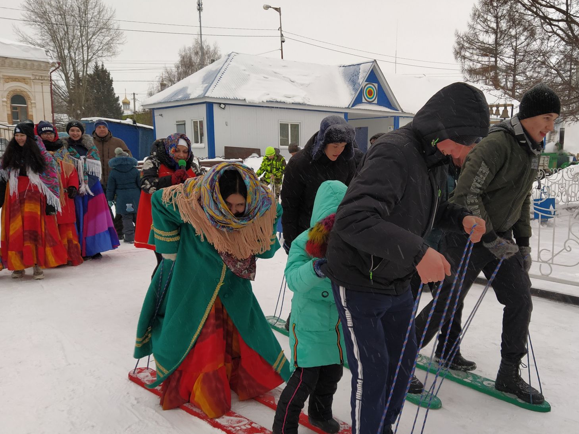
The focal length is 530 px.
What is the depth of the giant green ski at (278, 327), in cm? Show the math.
Edges: (265, 316), (288, 336)
True span ≈ 27.9 cm
Span in the image = sqrt((288 - 265)^2 + (336 - 316)^2) = 30 px
Depth = focal length * true span / span in the image = 530 * 27.9 / 30 = 492.9 cm
